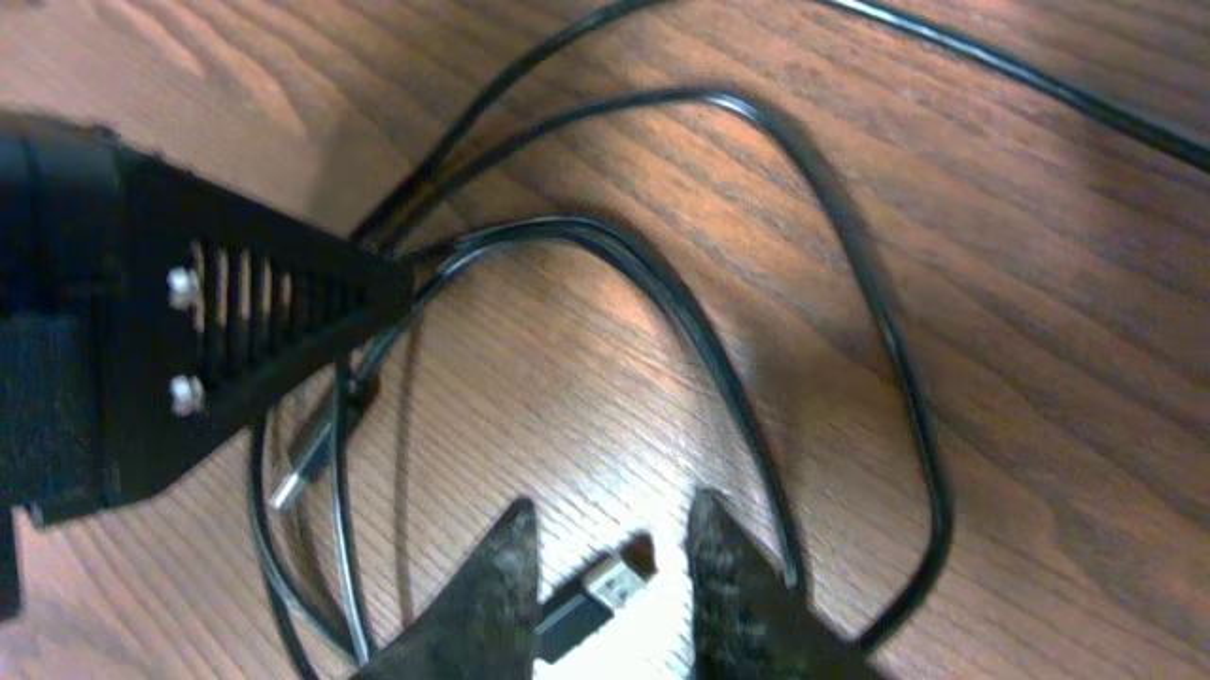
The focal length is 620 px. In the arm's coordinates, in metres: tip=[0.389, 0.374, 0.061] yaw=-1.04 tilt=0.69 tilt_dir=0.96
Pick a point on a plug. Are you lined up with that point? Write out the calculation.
Plug: pixel (605, 582)
Spot straight below the gripper: (680, 521)
Gap right in the picture ~ -0.019 m
Gap up in the picture ~ -0.017 m
Picture right, in the arm's axes = (cos(yaw), sin(yaw)) = (cos(-1.04), sin(-1.04)) = (0.506, -0.862)
Picture up, in the arm's axes = (-sin(yaw), cos(yaw)) = (0.862, 0.506)
Move = gap right * picture right + gap up * picture up = -0.019 * (0.506, -0.862) + (-0.017) * (0.862, 0.506) = (-0.024, 0.008) m
Goal = tip + move = (0.389, 0.374) + (-0.024, 0.008) = (0.365, 0.382) m
Distance to move = sqrt((-0.024)**2 + 0.008**2) = 0.025 m
Lined up (within 0.02 m)? 0.025 >= 0.02, so no
